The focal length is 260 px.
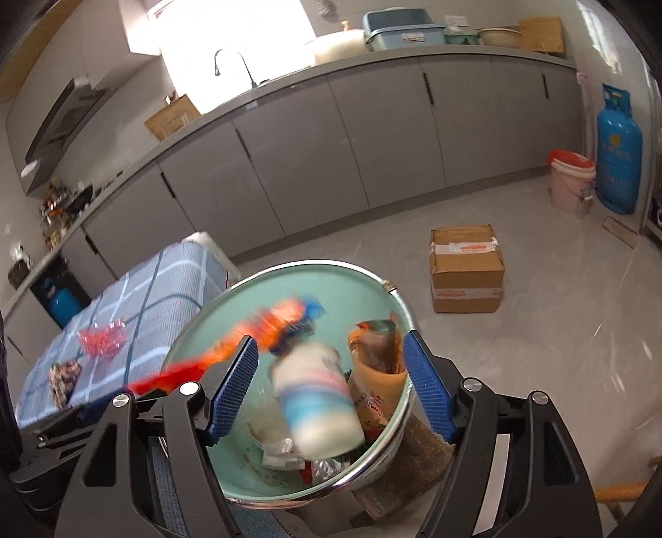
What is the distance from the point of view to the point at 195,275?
1.222 feet

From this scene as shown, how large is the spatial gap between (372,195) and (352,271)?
3.350 ft

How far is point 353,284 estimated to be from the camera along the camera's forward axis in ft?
0.744

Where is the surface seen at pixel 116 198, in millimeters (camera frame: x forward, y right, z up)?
(1008, -1170, 402)

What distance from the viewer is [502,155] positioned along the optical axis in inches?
40.21

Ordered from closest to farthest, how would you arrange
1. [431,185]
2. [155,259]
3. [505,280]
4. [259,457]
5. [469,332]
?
[259,457] < [155,259] < [469,332] < [505,280] < [431,185]

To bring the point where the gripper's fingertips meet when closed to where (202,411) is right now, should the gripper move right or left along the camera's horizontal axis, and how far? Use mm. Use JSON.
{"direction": "left", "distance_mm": 41}

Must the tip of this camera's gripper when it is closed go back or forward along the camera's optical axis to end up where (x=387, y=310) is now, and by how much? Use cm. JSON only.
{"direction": "forward", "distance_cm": 6.2}

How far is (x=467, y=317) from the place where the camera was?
2.266 feet

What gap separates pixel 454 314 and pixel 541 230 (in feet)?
2.062

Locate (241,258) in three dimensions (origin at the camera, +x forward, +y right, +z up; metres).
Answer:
(1.318, -0.466, 0.068)

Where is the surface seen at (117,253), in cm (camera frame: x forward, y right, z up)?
(120.8, -132.9, 11.4)

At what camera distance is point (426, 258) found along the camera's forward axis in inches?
37.29

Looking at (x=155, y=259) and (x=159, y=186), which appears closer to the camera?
(x=155, y=259)

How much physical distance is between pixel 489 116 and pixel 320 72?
0.832m

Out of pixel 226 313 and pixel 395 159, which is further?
pixel 395 159

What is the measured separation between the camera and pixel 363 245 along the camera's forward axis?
1.147 m

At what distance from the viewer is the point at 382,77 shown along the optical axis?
817mm

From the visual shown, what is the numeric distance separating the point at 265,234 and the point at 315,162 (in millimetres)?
436

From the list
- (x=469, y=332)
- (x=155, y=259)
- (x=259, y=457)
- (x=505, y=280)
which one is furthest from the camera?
(x=505, y=280)

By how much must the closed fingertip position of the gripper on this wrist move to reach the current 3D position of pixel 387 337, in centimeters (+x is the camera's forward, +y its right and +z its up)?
(3.6, 3.9, -0.8)

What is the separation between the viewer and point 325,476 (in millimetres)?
214

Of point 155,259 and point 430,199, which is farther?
point 430,199

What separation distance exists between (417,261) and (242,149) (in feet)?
2.861

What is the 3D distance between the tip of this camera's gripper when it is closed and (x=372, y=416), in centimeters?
10.5

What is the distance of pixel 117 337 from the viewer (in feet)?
0.834

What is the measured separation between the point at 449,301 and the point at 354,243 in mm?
582
